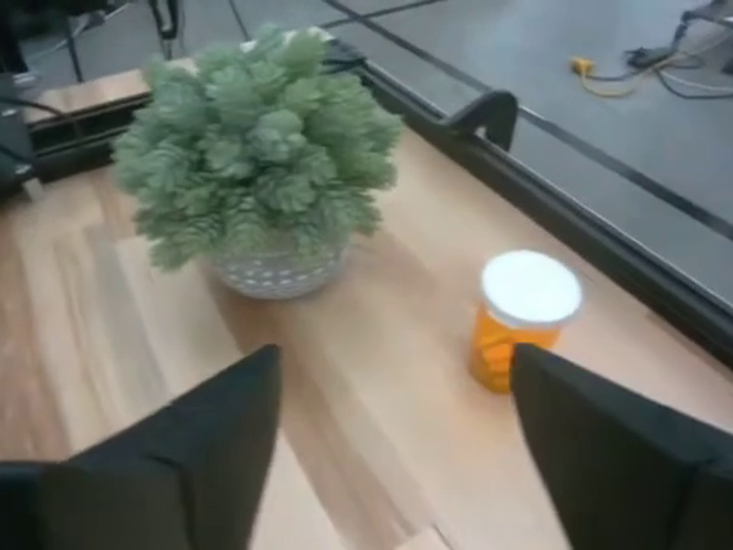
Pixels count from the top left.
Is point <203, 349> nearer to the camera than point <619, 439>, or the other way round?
point <619, 439>
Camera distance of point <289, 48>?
237 millimeters
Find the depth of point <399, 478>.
233 millimeters
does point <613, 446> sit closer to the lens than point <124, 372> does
yep
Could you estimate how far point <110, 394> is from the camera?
263 millimeters
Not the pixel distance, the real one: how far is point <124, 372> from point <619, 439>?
268 millimeters
